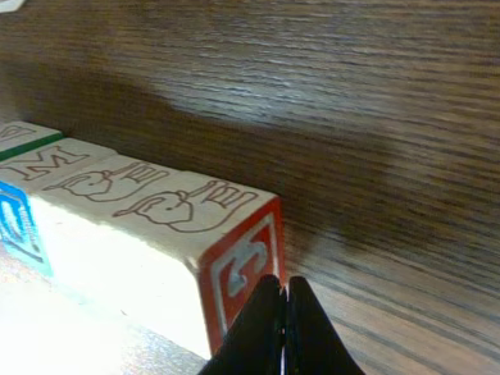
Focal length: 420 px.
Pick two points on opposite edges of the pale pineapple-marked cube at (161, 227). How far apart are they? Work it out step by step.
True size ≈ 3.7 cm
Edges: (119, 309), (190, 173)
Size in pixels = √((190 - 119)² + (309 - 173)²) = 153 px
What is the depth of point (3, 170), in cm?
12.2
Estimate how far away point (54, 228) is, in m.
0.11
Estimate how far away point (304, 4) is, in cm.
8.1
